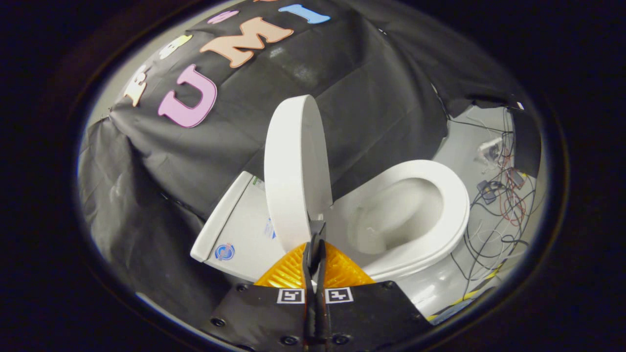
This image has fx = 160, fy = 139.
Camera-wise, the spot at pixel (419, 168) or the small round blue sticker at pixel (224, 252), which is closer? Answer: The small round blue sticker at pixel (224, 252).
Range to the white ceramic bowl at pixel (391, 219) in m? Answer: 0.424 m.
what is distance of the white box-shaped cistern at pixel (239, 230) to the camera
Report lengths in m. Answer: 0.324 m.
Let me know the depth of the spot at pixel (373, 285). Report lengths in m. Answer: 0.066 m.
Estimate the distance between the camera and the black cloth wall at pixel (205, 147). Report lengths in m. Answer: 0.547 m.
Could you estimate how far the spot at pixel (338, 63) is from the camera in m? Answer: 0.515 m.
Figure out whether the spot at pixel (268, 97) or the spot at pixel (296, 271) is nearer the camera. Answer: The spot at pixel (296, 271).
